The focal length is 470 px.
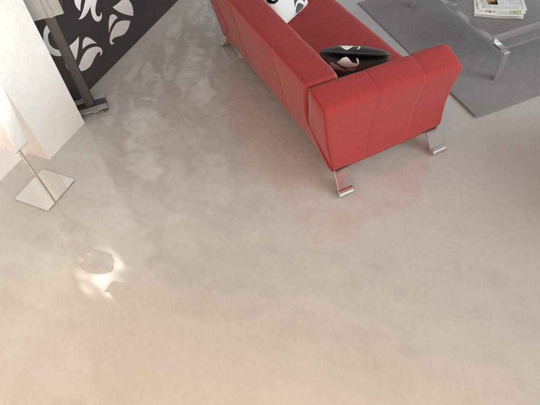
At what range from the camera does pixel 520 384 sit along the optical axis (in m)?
2.16

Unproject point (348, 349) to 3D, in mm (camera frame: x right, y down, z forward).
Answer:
(390, 729, 2312)

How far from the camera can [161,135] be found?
334 cm

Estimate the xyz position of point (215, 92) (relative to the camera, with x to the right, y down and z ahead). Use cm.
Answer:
(-42, -85, 360)

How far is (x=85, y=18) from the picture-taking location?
11.4ft

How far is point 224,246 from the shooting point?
2.73 m

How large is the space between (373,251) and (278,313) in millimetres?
649

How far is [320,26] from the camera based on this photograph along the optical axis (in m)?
3.37

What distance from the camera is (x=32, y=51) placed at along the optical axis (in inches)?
114

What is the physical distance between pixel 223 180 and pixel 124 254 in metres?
0.77

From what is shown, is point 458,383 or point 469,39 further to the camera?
point 469,39

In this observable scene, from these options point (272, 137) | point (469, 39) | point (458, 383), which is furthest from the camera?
point (469, 39)

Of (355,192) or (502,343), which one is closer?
(502,343)

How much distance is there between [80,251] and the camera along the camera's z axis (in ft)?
9.10

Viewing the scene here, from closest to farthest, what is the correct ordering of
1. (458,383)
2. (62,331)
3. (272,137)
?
1. (458,383)
2. (62,331)
3. (272,137)

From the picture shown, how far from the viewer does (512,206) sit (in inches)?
109

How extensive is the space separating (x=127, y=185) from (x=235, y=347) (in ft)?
4.41

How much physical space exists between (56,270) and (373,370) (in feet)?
6.03

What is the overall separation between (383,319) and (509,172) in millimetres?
1331

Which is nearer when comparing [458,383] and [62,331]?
[458,383]

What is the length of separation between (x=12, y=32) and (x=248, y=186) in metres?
1.65

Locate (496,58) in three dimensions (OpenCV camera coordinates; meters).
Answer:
(1.75, -1.12, 3.62)

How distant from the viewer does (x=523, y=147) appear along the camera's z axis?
3051mm
